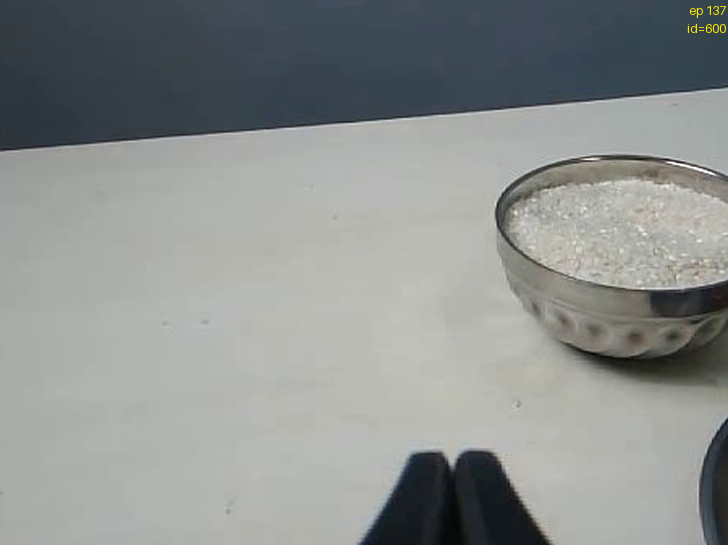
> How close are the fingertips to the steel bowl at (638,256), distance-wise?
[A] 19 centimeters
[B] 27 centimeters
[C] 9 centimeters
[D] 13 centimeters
B
